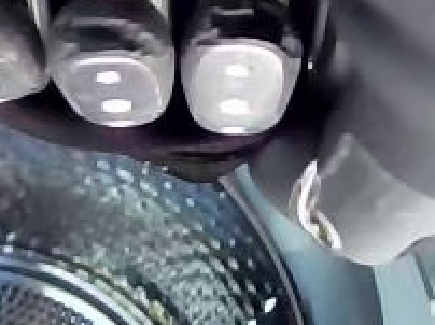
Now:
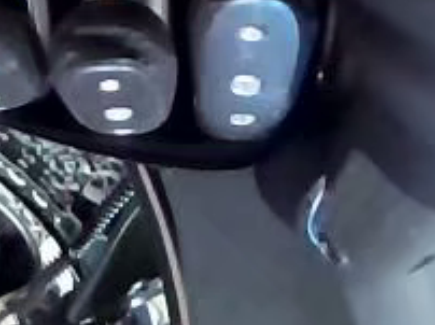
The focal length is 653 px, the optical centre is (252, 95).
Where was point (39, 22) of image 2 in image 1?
moved
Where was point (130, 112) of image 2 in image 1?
on the gripper
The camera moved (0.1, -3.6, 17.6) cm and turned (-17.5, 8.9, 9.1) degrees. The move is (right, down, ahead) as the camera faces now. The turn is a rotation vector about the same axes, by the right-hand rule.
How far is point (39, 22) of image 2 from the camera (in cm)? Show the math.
Match in image 1: it moved, so can't triangulate
Estimated depth ≈ 9.4 cm
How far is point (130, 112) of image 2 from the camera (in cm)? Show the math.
Match in image 1: it moves with the camera, so can't triangulate
Estimated depth ≈ 9.9 cm
